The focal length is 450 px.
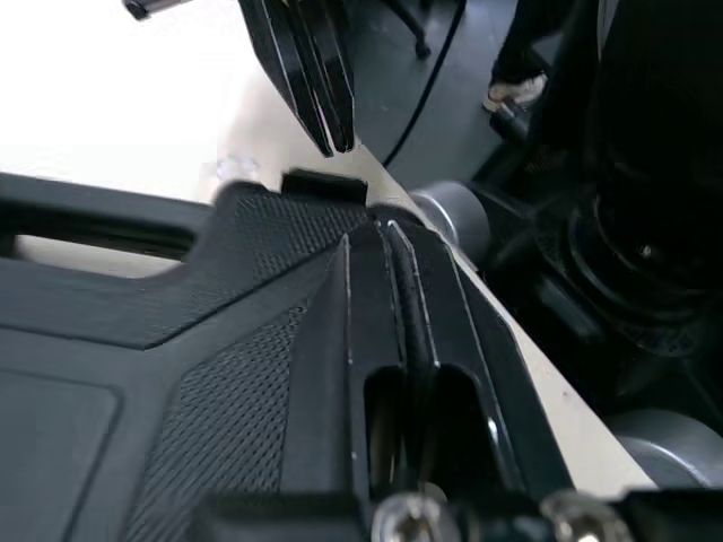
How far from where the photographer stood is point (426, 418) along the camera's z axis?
0.06 metres

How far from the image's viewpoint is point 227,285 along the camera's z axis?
115 mm

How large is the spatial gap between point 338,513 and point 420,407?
1.8cm

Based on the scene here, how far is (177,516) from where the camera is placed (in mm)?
95

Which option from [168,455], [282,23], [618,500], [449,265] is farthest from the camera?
[282,23]

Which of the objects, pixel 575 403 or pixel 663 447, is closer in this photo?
pixel 575 403

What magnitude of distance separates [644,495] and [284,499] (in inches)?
1.56

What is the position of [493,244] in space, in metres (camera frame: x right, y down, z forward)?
(0.094, -0.018, 0.320)

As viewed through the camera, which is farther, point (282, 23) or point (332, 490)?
point (282, 23)

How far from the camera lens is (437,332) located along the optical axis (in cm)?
6.0

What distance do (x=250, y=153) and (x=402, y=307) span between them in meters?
0.22

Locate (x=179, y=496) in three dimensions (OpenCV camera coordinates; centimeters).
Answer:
(-4.0, 4.9, 9.6)

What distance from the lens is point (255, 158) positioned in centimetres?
25.5

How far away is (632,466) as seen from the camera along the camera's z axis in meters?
0.16

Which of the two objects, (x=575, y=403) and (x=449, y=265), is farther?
(x=575, y=403)

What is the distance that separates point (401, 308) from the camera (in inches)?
2.53

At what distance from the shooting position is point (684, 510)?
0.143ft

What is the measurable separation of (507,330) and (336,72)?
4.28 inches

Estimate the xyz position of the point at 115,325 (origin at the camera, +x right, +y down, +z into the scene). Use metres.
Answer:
(-0.059, 0.013, 0.105)

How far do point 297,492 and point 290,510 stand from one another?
0.01 metres

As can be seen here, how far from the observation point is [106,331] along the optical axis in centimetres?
10.4

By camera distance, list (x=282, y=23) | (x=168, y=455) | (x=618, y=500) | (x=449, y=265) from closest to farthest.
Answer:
(x=618, y=500)
(x=449, y=265)
(x=168, y=455)
(x=282, y=23)
